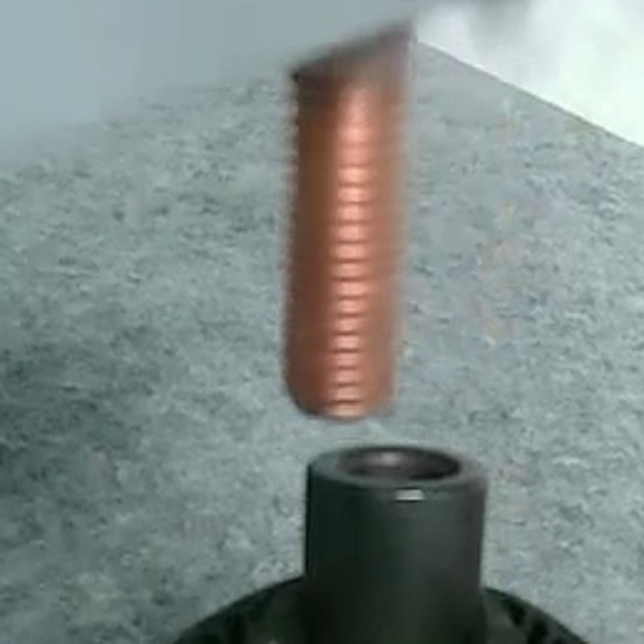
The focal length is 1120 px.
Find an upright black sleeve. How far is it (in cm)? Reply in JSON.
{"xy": [396, 600], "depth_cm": 11.7}
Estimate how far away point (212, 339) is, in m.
0.325
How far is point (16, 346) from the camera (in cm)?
30.4
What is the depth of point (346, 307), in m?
0.082
